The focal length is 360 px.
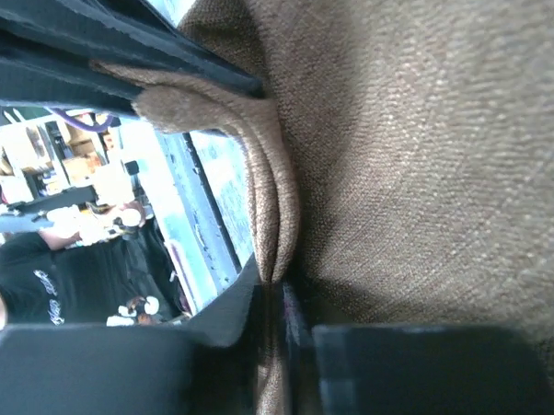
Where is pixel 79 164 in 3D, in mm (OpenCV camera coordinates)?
(-1530, -335, 2769)

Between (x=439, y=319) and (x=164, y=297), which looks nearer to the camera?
(x=439, y=319)

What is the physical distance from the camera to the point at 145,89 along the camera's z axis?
10.6cm

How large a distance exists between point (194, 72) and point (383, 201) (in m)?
0.07

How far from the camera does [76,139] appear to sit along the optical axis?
110.26 inches

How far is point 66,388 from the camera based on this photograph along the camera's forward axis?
0.101 feet

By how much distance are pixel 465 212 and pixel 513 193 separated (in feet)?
0.04

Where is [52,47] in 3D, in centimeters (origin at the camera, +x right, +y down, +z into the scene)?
(-6.3, -4.5, 10.1)

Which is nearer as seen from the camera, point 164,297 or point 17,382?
point 17,382

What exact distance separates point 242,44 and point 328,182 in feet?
0.19

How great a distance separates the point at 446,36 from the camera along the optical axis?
0.06 metres

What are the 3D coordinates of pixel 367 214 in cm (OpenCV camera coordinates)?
(2.5, 0.2, 10.1)

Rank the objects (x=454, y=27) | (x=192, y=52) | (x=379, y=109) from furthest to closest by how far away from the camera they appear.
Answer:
(x=192, y=52), (x=379, y=109), (x=454, y=27)

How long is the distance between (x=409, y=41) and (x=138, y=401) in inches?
2.95

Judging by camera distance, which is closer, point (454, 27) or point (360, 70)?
point (454, 27)

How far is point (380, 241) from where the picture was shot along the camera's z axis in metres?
0.10

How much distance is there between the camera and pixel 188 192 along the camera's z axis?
33.8cm

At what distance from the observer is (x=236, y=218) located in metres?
0.23

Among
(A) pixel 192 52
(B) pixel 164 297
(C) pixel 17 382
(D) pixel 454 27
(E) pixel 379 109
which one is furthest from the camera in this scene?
(B) pixel 164 297

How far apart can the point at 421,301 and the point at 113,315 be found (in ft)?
3.64

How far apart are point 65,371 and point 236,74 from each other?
0.10 meters

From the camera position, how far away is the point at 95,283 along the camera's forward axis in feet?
3.40

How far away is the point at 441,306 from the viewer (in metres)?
0.09
